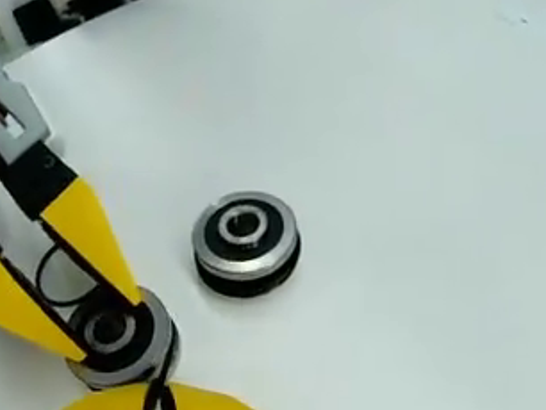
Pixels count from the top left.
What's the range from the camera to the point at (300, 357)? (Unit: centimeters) 12.9
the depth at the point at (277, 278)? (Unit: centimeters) 14.4
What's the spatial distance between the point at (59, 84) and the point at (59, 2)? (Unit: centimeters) 377.0
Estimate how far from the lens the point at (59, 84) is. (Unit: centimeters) 31.7
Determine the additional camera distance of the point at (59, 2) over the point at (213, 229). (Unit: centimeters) 282.2
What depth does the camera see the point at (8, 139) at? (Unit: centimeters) 11.1
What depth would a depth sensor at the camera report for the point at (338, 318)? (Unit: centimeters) 13.9
